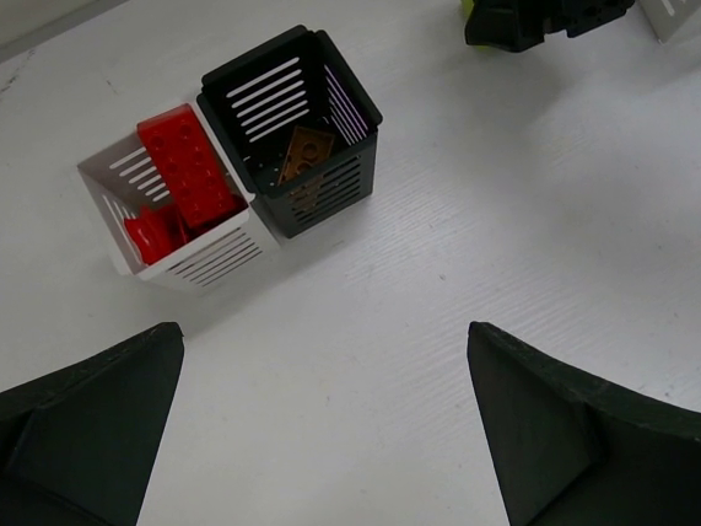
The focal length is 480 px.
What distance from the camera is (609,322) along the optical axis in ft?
1.152

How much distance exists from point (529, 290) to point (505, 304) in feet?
0.069

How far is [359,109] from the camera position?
283 millimetres

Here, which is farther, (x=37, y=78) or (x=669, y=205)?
(x=37, y=78)

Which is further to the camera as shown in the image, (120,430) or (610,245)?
(610,245)

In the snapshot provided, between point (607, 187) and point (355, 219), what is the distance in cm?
19.4

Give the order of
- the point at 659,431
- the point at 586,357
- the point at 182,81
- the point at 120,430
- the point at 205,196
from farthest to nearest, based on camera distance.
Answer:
the point at 182,81 > the point at 586,357 > the point at 205,196 > the point at 120,430 > the point at 659,431

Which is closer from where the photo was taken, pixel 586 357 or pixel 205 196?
pixel 205 196

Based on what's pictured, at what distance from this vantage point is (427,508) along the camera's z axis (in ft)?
1.079

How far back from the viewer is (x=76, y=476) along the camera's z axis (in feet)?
0.294

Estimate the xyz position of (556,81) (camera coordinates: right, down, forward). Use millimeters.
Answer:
(164, -144, 388)

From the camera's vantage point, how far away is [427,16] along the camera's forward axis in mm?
402

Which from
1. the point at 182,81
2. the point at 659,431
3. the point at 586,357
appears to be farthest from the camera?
the point at 182,81

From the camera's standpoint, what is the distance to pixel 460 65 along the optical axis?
1.288ft

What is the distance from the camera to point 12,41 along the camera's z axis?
1.378 ft

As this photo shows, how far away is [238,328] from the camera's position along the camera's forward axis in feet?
1.166

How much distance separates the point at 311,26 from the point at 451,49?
0.117 metres

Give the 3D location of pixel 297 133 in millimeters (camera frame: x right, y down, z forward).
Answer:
(-40, -99, 369)

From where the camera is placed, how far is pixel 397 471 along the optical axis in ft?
1.096

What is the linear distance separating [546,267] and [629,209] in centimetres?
7.9

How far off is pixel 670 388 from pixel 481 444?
0.463 feet

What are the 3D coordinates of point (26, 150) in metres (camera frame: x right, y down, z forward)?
(-0.265, -0.092, 0.386)

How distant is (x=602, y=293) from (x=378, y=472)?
0.209m
